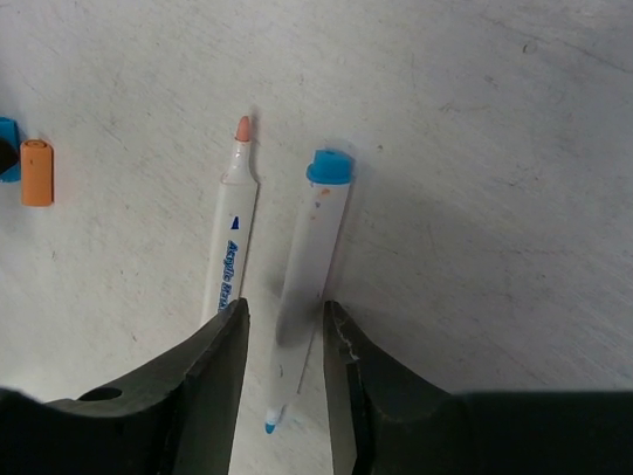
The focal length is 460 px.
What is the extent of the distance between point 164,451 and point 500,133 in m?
0.096

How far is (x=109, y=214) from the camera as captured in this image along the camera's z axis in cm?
20.0

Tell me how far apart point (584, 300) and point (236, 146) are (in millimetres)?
103

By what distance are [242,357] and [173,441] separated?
75 millimetres

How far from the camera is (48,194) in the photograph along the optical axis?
218 millimetres

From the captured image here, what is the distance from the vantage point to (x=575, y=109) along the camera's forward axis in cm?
10.0

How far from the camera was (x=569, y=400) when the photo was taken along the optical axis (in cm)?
3.4

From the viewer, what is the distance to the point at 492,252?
11.7 cm

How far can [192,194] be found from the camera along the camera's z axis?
0.169 meters

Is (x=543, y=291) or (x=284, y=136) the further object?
(x=284, y=136)

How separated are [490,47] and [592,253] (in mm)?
52

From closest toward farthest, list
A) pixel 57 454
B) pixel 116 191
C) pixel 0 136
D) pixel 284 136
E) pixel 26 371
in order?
pixel 57 454 < pixel 284 136 < pixel 116 191 < pixel 0 136 < pixel 26 371

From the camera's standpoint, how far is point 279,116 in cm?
14.0

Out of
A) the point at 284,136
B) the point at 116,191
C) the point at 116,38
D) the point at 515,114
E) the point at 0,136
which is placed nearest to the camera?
the point at 515,114

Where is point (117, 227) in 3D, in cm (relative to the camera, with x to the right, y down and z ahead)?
(-8.8, -0.4, 20.0)

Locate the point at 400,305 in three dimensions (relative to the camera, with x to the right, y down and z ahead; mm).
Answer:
(25, 20, 136)

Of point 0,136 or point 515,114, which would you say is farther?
point 0,136

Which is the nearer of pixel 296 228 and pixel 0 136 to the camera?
pixel 296 228

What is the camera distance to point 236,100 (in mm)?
147

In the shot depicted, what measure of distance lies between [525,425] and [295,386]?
141mm

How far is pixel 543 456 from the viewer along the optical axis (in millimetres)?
31

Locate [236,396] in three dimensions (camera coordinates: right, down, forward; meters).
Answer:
(-0.023, 0.045, 0.128)

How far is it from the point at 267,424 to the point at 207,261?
0.068 metres
